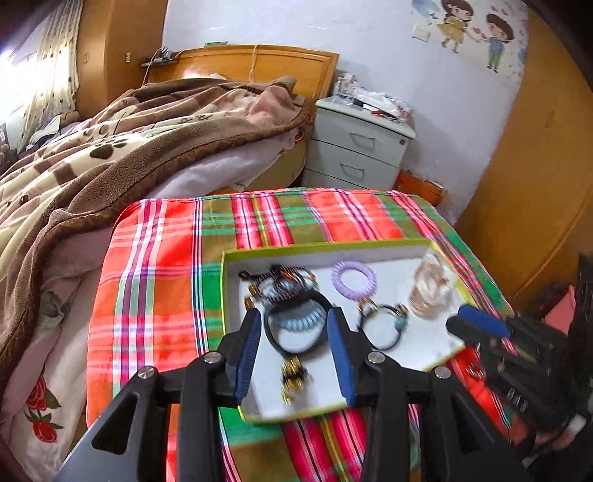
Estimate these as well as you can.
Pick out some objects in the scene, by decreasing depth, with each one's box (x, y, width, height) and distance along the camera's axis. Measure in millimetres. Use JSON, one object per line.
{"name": "orange box", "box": [394, 170, 50, 36], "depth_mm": 1030}
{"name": "gray nightstand", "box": [302, 97, 114, 93], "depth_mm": 812}
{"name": "purple spiral hair tie", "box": [332, 260, 45, 41], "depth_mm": 229}
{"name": "dark beaded bracelet", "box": [239, 265, 77, 39], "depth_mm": 214}
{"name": "black hair tie", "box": [358, 300, 50, 51], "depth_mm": 211}
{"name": "white shallow box", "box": [221, 238, 252, 185], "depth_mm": 203}
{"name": "blue spiral hair tie", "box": [266, 281, 60, 51], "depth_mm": 200}
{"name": "black hair tie", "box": [263, 289, 70, 70], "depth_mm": 196}
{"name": "red plaid tablecloth", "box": [87, 189, 423, 293], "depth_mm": 188}

